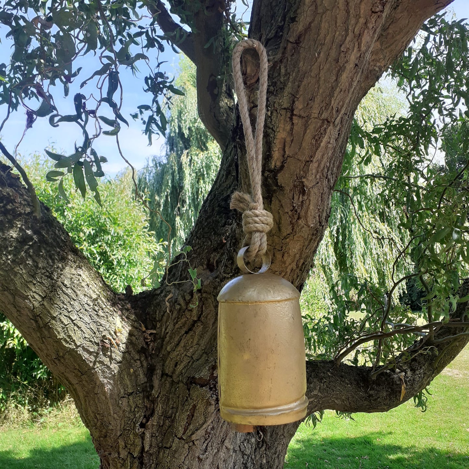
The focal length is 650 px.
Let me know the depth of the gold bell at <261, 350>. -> Around 895mm.
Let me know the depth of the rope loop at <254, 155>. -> Around 878mm.
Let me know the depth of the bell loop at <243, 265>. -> Around 915mm.
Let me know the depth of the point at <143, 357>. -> Around 1260mm.
